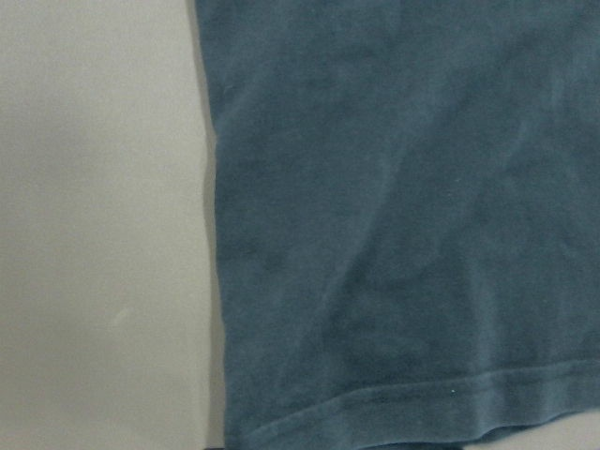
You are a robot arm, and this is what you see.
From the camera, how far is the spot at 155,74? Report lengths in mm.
Approximately 174 millimetres.
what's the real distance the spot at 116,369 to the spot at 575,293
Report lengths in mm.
Approximately 189 millimetres.
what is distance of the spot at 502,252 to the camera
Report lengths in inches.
Approximately 7.3 inches.
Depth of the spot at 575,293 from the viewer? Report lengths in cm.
Approximately 18.7 centimetres.
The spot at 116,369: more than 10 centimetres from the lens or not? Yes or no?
Yes.
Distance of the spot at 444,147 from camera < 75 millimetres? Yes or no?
No.
